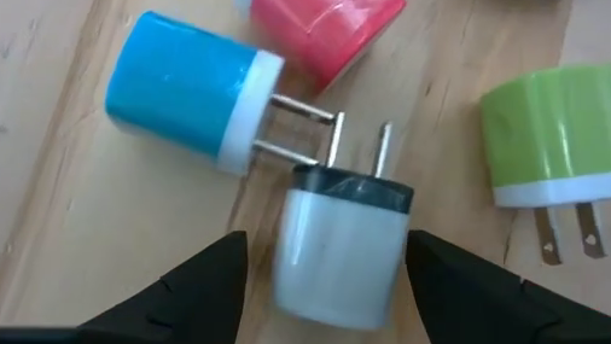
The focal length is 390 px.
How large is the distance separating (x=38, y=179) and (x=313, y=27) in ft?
0.272

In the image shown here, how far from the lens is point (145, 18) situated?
3.25 inches

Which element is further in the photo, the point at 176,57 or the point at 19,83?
the point at 19,83

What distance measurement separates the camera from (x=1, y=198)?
10.1 cm

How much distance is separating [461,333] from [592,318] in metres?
0.025

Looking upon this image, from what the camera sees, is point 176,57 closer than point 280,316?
Yes

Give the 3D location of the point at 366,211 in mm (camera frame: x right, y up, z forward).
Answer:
(13, -9, 85)

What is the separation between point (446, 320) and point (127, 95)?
0.083 meters

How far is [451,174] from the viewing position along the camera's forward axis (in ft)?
0.388

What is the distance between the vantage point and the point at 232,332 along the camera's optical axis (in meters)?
0.087

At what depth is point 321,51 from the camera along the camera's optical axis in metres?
0.092

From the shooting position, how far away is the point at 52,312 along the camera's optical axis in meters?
0.101

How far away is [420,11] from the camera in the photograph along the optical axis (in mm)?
122

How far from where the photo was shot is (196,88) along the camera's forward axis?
3.23 inches

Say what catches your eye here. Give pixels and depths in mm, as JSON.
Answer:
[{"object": "blue charger", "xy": [185, 86], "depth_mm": 82}]

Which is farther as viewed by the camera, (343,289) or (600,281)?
(600,281)

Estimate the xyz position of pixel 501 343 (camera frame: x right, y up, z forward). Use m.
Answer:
(0.034, -0.029, 0.067)
